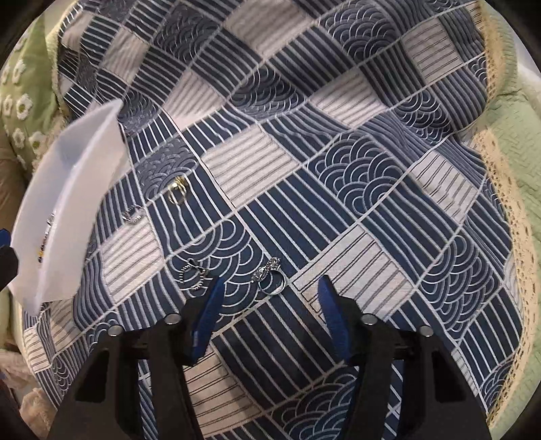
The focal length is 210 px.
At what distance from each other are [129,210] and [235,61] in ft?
0.695

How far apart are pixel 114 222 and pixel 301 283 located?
205mm

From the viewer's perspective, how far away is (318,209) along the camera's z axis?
0.554ft

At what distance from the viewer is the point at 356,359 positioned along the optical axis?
0.061 meters

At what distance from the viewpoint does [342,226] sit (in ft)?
0.527

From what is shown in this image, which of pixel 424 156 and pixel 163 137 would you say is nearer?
pixel 424 156

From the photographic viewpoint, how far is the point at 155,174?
205 millimetres

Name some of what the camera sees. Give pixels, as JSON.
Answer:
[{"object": "gold ring", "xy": [178, 193]}, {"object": "beaded silver ring", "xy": [192, 273]}, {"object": "small silver ring", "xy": [132, 215]}]

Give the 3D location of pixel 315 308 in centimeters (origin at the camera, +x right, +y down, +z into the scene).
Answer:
(3.3, 6.0, 13.9)

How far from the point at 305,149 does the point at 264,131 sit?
5.1 centimetres

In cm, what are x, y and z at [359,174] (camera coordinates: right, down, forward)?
(8.3, -4.6, 17.7)

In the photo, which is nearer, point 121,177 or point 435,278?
point 435,278

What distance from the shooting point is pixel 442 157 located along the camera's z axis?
165 mm

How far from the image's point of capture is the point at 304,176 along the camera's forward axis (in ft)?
0.600

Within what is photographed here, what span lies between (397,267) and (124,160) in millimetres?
334

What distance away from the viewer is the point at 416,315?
0.400 ft

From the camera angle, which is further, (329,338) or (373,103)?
(373,103)

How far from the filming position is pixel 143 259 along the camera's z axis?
0.541 feet
